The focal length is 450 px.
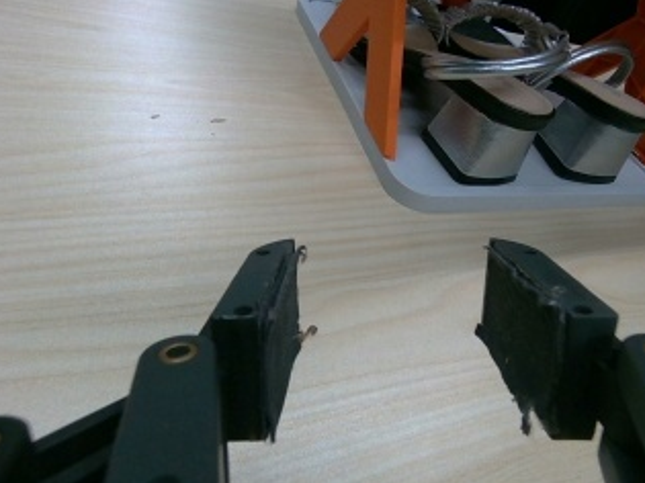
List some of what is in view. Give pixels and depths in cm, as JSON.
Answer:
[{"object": "small shoe rack", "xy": [496, 191], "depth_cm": 26.0}]

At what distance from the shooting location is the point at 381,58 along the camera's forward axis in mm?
247

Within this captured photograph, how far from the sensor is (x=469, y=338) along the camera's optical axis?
0.20 m

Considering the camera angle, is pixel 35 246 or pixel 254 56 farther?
pixel 254 56

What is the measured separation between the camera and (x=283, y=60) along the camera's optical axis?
0.33m

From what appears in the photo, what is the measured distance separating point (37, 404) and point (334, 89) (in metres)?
0.25

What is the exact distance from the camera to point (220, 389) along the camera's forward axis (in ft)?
0.22

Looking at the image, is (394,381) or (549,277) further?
(394,381)

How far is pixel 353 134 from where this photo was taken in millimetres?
283

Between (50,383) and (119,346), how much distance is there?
2.2 cm

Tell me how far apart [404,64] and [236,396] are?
267 millimetres

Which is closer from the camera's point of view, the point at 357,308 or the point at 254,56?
the point at 357,308

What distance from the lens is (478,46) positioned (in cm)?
37.7

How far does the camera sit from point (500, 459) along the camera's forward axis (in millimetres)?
163

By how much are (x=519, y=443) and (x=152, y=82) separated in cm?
26.7

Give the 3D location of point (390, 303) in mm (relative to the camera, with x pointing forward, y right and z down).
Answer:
(200, 31, 28)

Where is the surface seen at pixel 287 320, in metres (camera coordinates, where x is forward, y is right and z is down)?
(0.092, -0.007, 0.016)

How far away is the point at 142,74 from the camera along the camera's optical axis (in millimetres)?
271
